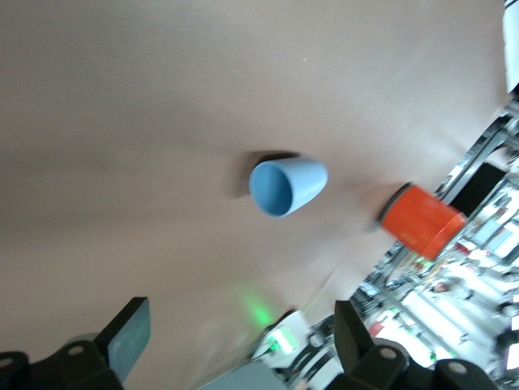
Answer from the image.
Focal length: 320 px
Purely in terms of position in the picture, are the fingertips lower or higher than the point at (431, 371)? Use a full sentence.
The fingertips are higher in the picture.
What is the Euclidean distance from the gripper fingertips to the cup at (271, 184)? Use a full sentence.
The cup at (271, 184) sits 0.306 metres from the gripper's fingertips.
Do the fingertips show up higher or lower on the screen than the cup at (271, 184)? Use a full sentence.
In the image, the fingertips appear lower than the cup at (271, 184).
